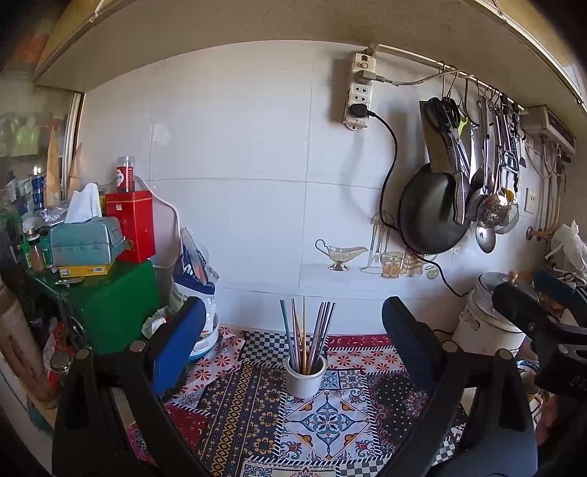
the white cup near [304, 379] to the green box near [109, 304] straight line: 464 mm
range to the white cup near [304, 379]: 405 mm
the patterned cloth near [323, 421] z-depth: 365 mm
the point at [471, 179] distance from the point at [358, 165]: 315 mm
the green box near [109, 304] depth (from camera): 367 mm
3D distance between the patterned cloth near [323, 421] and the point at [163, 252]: 615 mm
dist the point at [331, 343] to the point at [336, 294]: 161 mm
